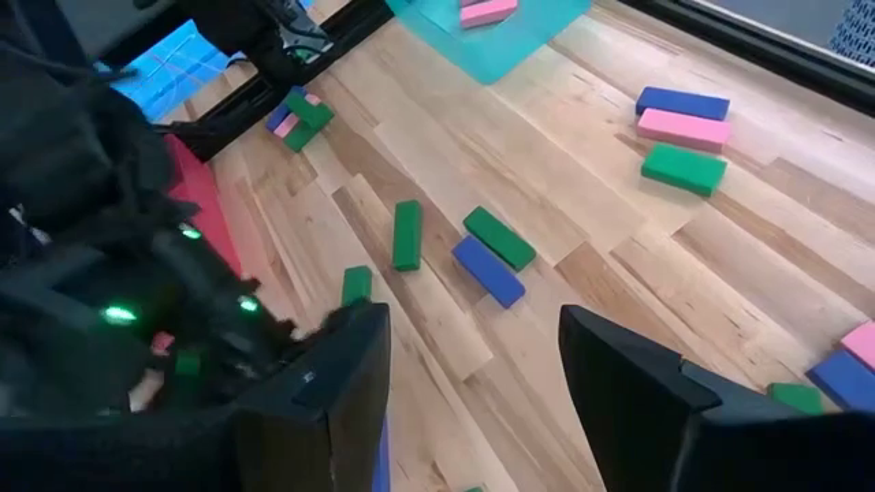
Which way would a fan aimed from the blue block at pixel (479, 260) at the green block at pixel (688, 170) push the air, right or left as seen by the camera?
right

If I put my fingers on the right side of the green block at pixel (688, 170), from the camera's view, are they between the green block at pixel (688, 170) and the blue block at pixel (479, 260)?
no

